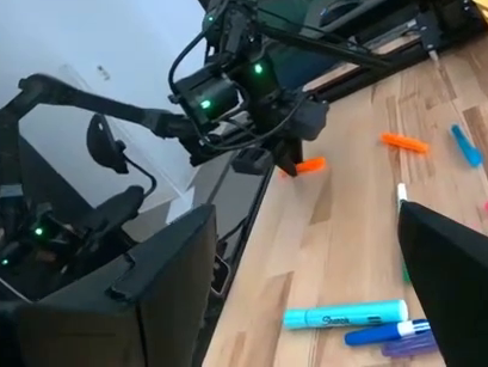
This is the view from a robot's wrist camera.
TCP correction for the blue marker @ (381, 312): 76 millimeters to the right / 181 millimeters down
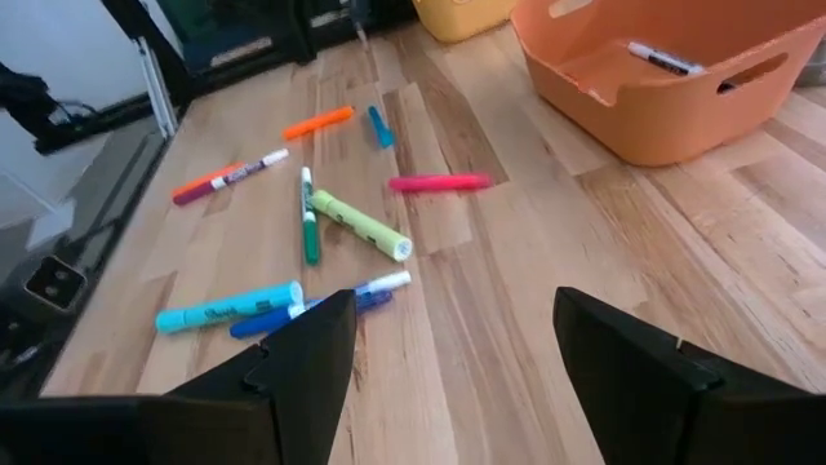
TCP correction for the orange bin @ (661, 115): 139 millimeters to the right / 33 millimeters up
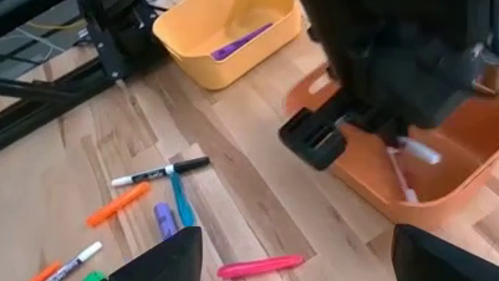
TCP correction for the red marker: 29 millimeters to the left / 179 millimeters down
